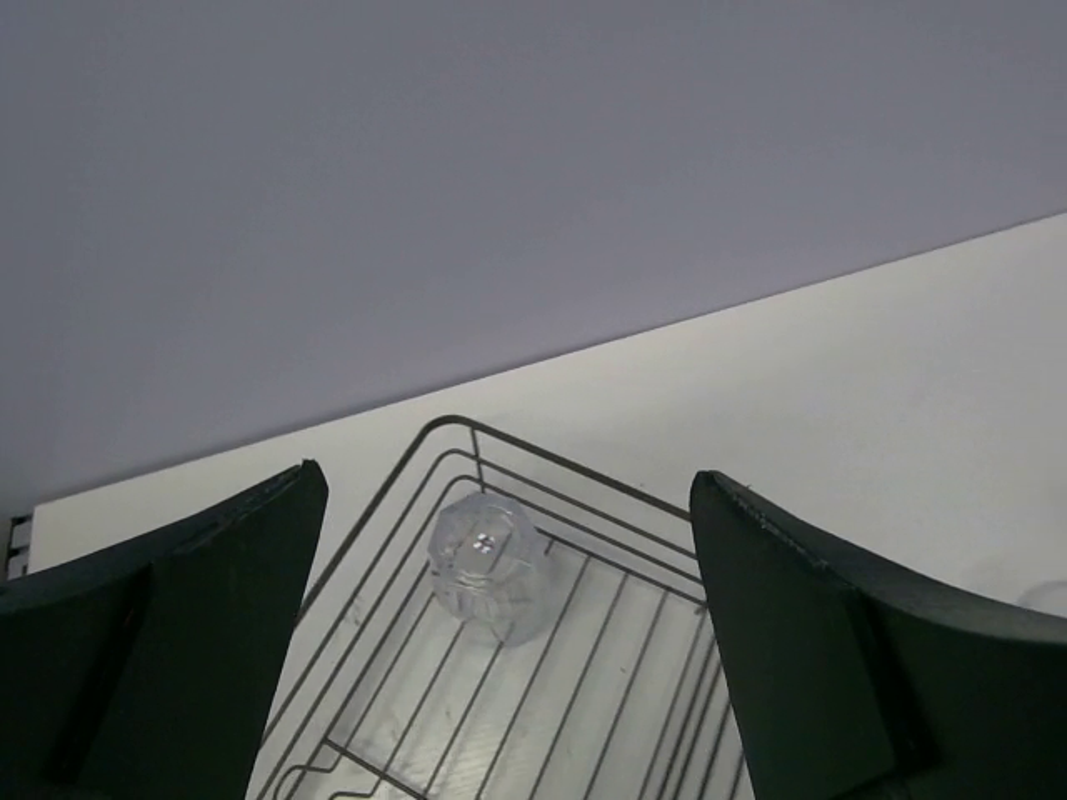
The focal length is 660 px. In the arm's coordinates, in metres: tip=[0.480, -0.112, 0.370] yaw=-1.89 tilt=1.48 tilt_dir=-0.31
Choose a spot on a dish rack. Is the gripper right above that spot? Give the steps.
Dish rack: at (402, 704)
Going straight down, the gripper lands at: (545, 724)
Gap right in the picture ≈ -0.099 m
Gap up in the picture ≈ 0.013 m
Picture right, in the arm's axes = (cos(yaw), sin(yaw)) = (cos(-1.89), sin(-1.89)) = (-0.314, -0.949)
Picture up, in the arm's axes = (-sin(yaw), cos(yaw)) = (0.949, -0.314)
Move = gap right × picture right + gap up × picture up = -0.099 × (-0.314, -0.949) + 0.013 × (0.949, -0.314) = (0.043, 0.090) m
Target = tip + move = (0.480, -0.112) + (0.043, 0.090) = (0.523, -0.022) m
Length of the move = √(0.043² + 0.090²) = 0.100 m
Lined up (within 0.02 m)? 0.100 ≥ 0.02, so no
